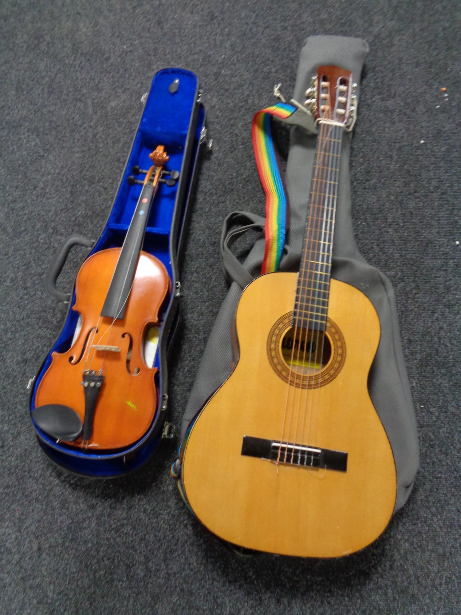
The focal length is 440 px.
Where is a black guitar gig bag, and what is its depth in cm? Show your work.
Position in the image: (342, 268)
Edge pixels: (305, 43), (394, 511)
Size in pixels = √((394 - 305)² + (511 - 43)²) = 476 px
Real size ≈ 92.6 cm
Distance from the camera = focal length × real size / size in pixels = 440 × 92.6 / 476 = 85.6 cm
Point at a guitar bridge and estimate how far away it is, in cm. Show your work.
Position in the image: (294, 454)
Edge pixels: (241, 445), (346, 462)
Size in pixels = √((346 - 241)² + (462 - 445)²) = 106 px
Real size ≈ 16.8 cm
Distance from the camera = focal length × real size / size in pixels = 440 × 16.8 / 106 = 69.7 cm
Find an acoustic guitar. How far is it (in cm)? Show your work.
Position in the image: (298, 394)
Edge pixels: (280, 553), (335, 66)
Size in pixels = √((335 - 280)² + (553 - 66)²) = 490 px
Real size ≈ 79.3 cm
Distance from the camera = focal length × real size / size in pixels = 440 × 79.3 / 490 = 71.2 cm
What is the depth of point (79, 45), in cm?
114.6
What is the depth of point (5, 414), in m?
0.92
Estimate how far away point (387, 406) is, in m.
0.80
